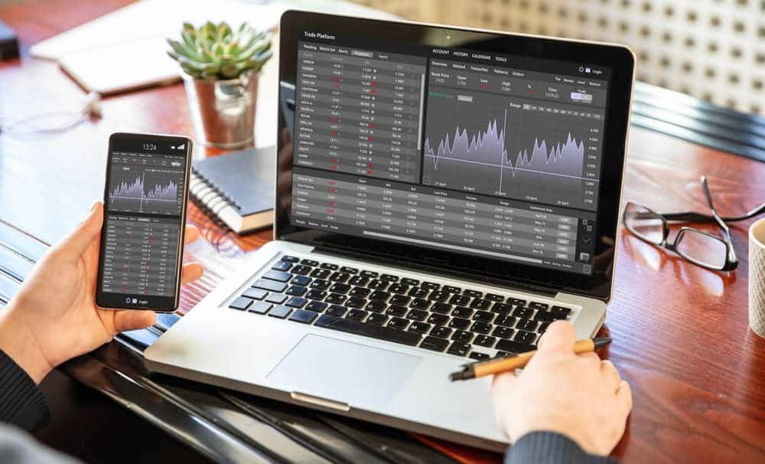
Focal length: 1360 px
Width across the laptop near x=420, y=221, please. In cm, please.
Just about 32.9cm.
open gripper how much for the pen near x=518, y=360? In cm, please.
It measures about 0.9cm.
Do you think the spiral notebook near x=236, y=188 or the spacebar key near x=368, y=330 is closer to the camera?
That would be the spacebar key.
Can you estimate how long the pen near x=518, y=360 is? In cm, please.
Approximately 12.3cm.
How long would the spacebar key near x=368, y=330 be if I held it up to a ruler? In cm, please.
About 8.6cm, I think.
